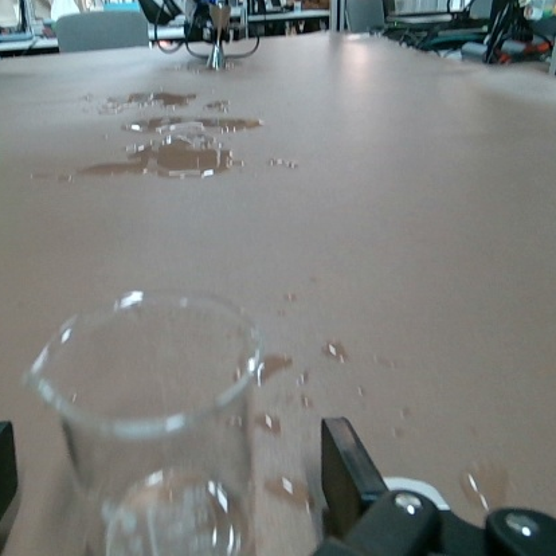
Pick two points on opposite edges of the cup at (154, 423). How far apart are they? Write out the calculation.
Actual span: about 6.5 cm
Opposite edges: (62, 423), (250, 423)
Apparent span = 250 - 62 = 188 px
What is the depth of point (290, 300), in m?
0.243
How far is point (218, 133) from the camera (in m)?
0.547
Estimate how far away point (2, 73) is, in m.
1.229
